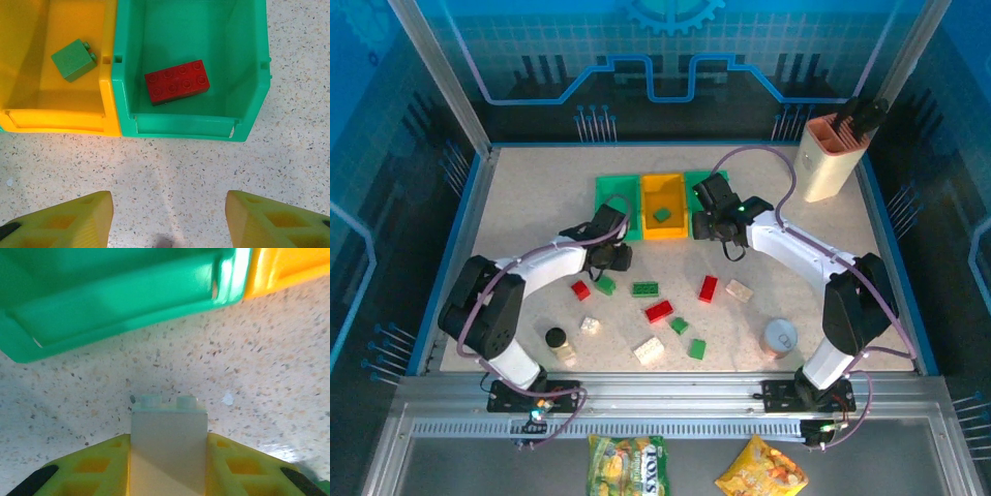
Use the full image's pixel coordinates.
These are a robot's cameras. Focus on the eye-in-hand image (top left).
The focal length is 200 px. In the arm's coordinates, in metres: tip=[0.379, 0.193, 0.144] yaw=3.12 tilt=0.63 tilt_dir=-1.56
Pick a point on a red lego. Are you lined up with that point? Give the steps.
Red lego: at (177, 83)
Going straight down, the gripper lands at: (171, 177)
Offset right in the image ~ 0.007 m
Offset up in the image ~ 0.098 m
Image right, in the arm's axes = (cos(yaw), sin(yaw)) = (cos(3.12), sin(3.12)) = (-1.000, 0.022)
Image up, in the arm's axes = (-sin(yaw), cos(yaw)) = (-0.022, -1.000)
Move = offset right * image right + offset up * image up = 0.007 * (-1.000, 0.022) + 0.098 * (-0.022, -1.000) = (-0.009, -0.098) m
New position = tip + move = (0.379, 0.193) + (-0.009, -0.098) = (0.370, 0.095) m
Length of the move = sqrt((-0.009)**2 + (-0.098)**2) = 0.098 m
Lined up (within 0.02 m)? 0.098 >= 0.02, so no
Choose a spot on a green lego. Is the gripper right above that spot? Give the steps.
Green lego: at (74, 60)
Going straight down, the gripper lands at: (171, 177)
Offset right in the image ~ -0.106 m
Offset up in the image ~ 0.129 m
Image right, in the arm's axes = (cos(yaw), sin(yaw)) = (cos(3.12), sin(3.12)) = (-1.000, 0.022)
Image up, in the arm's axes = (-sin(yaw), cos(yaw)) = (-0.022, -1.000)
Move = offset right * image right + offset up * image up = -0.106 * (-1.000, 0.022) + 0.129 * (-0.022, -1.000) = (0.103, -0.131) m
New position = tip + move = (0.379, 0.193) + (0.103, -0.131) = (0.482, 0.062) m
Length of the move = sqrt(0.103**2 + (-0.131)**2) = 0.167 m
Lined up (within 0.02 m)? 0.167 >= 0.02, so no
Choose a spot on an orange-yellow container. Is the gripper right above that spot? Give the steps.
Orange-yellow container: at (31, 62)
Going straight down, the gripper lands at: (171, 177)
Offset right in the image ~ -0.154 m
Offset up in the image ~ 0.128 m
Image right, in the arm's axes = (cos(yaw), sin(yaw)) = (cos(3.12), sin(3.12)) = (-1.000, 0.022)
Image up, in the arm's axes = (-sin(yaw), cos(yaw)) = (-0.022, -1.000)
Move = offset right * image right + offset up * image up = -0.154 * (-1.000, 0.022) + 0.128 * (-0.022, -1.000) = (0.151, -0.131) m
New position = tip + move = (0.379, 0.193) + (0.151, -0.131) = (0.530, 0.062) m
Length of the move = sqrt(0.151**2 + (-0.131)**2) = 0.200 m
Lined up (within 0.02 m)? 0.200 >= 0.02, so no
